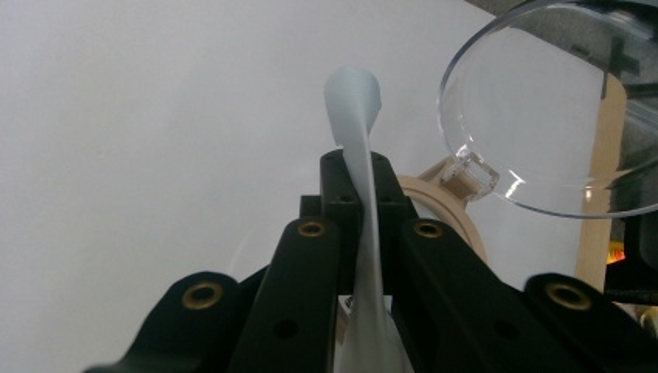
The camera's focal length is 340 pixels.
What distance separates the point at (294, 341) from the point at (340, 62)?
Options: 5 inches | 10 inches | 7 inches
10 inches
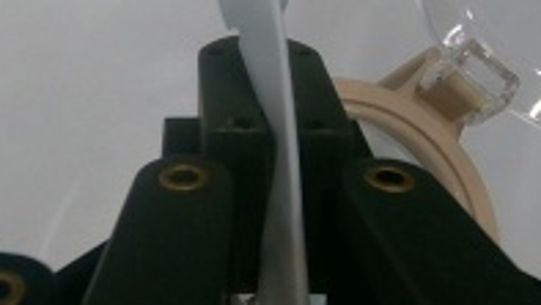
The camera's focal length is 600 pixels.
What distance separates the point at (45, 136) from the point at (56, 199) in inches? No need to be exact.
1 inch
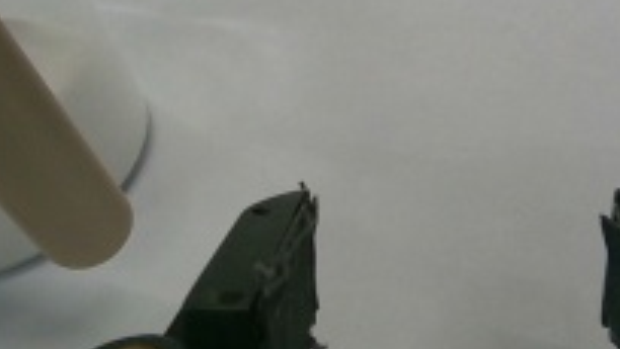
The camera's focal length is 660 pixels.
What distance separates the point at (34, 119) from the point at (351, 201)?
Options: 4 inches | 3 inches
3 inches
